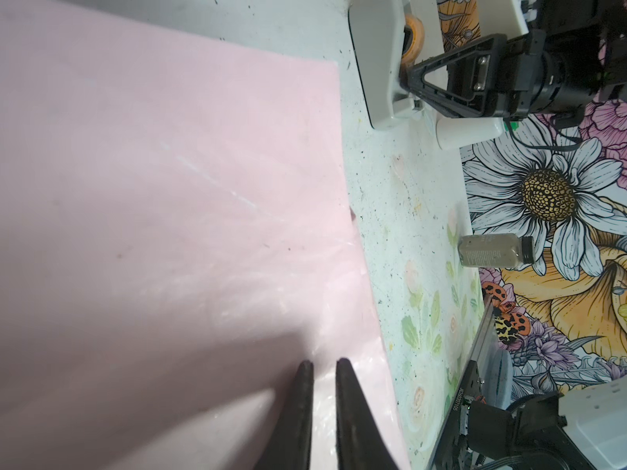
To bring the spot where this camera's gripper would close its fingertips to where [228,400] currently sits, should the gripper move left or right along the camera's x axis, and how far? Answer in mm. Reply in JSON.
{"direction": "left", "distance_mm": 27}

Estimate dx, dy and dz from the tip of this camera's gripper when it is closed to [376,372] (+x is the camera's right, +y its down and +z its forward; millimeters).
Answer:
(25, 10, 23)

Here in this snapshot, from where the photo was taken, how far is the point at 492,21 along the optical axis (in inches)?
9.34

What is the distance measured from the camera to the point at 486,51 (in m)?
0.228

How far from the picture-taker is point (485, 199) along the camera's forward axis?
1.900ft

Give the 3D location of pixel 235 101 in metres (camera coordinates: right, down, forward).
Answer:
(-0.021, -0.035, 0.073)

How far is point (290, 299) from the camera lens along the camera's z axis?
9.1 centimetres

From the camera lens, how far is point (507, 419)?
0.354 m

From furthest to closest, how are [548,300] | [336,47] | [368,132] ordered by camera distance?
[548,300] → [368,132] → [336,47]

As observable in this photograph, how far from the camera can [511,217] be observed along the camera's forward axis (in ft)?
1.824

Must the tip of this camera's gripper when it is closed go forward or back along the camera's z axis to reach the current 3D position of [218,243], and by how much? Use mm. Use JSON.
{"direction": "back", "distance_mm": 23}

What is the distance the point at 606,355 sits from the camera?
515 millimetres

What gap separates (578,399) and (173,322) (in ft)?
1.497

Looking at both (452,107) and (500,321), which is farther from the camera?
(500,321)

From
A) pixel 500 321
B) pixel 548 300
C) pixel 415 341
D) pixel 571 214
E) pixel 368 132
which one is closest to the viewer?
pixel 368 132

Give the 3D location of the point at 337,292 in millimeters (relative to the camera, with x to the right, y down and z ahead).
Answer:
(10, 22, 107)

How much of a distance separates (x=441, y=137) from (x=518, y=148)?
22.6 centimetres

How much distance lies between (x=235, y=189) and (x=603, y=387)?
1.505 ft

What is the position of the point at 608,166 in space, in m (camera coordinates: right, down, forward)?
(0.523, -0.113, 0.438)

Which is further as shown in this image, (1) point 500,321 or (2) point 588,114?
(1) point 500,321

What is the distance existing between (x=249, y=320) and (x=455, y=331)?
455 millimetres

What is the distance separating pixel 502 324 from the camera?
0.632 m

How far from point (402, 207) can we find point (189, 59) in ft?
0.960

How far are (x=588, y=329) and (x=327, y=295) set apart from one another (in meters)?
0.718

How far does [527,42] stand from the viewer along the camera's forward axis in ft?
0.695

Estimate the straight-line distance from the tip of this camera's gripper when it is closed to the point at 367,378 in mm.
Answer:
30

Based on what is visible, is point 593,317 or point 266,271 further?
point 593,317
